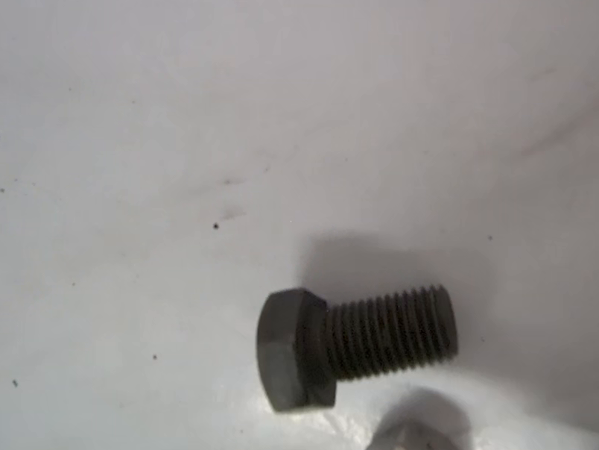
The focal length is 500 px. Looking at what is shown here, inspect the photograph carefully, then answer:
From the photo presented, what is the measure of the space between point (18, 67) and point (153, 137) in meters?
0.047

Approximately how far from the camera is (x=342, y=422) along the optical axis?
0.419 ft

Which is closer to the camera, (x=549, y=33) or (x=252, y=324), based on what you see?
(x=549, y=33)

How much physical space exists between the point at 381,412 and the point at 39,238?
111 millimetres

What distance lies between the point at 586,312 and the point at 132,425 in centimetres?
13.1

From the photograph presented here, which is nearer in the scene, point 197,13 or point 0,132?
point 197,13

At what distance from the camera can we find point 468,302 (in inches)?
4.22

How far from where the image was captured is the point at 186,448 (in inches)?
5.99

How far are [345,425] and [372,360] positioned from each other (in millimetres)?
33

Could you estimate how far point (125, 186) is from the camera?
5.70 inches

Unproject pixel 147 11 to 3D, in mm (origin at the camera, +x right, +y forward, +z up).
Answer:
(-36, 132, 49)

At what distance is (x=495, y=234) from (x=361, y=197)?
3.1 centimetres

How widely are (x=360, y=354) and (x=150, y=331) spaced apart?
0.071 metres

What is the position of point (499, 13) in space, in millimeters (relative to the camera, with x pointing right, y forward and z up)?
(40, 94, 39)

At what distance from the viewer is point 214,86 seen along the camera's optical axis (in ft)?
0.416

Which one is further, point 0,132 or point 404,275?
point 0,132

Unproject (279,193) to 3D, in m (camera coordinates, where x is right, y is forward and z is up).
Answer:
(-0.004, 0.124, 0.007)

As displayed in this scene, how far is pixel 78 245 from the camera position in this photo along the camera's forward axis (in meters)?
0.157

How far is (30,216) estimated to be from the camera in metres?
0.163

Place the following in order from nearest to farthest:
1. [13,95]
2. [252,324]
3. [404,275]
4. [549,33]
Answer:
[549,33]
[404,275]
[252,324]
[13,95]

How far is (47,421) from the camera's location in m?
0.177

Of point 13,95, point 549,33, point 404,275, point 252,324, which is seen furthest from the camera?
point 13,95

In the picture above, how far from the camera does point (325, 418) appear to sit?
0.130 m
